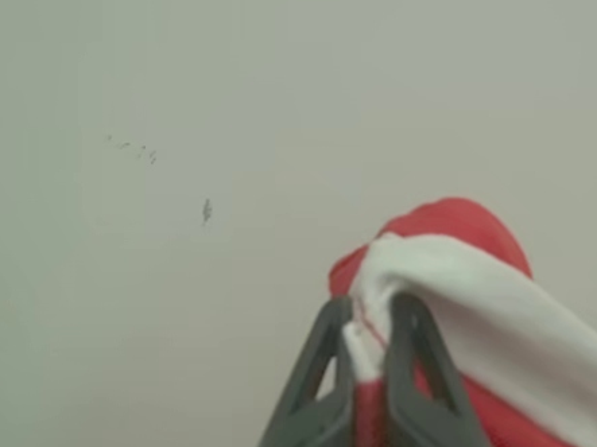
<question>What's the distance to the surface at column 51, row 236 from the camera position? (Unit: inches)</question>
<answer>Maybe 10.8 inches.</answer>
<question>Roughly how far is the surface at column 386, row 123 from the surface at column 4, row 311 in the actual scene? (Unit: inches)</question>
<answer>Estimated: 7.0 inches.</answer>
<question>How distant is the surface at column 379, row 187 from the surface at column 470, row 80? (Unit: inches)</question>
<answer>approx 2.6 inches</answer>
